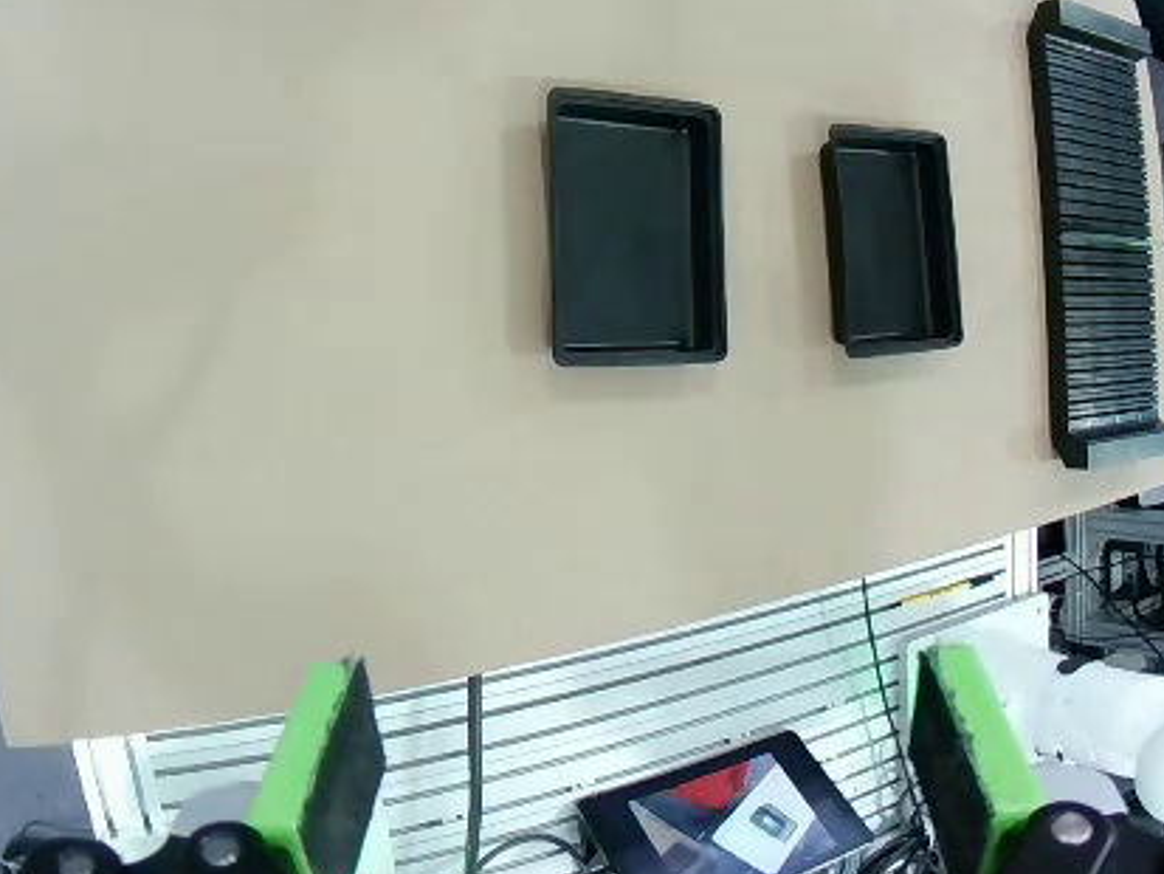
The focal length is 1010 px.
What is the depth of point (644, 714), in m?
0.893
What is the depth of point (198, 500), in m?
0.573
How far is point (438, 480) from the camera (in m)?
0.654
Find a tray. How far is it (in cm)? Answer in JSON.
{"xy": [629, 162], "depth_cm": 72.7}
